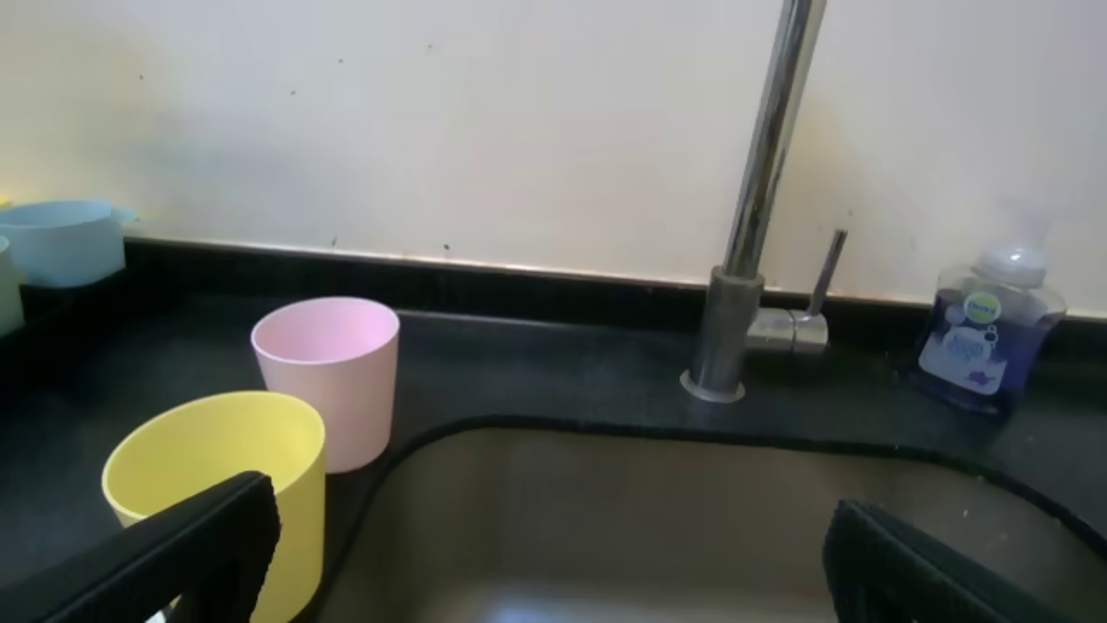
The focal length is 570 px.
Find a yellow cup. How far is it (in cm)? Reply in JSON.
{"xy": [239, 431], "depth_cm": 25.9}
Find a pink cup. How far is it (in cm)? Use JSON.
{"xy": [324, 340], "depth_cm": 32.9}
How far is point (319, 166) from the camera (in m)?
0.454
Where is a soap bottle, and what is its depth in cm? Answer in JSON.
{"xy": [997, 312], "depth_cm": 39.3}
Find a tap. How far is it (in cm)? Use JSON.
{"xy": [739, 327], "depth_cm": 38.3}
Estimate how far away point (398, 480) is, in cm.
32.8
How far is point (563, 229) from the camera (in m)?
0.471
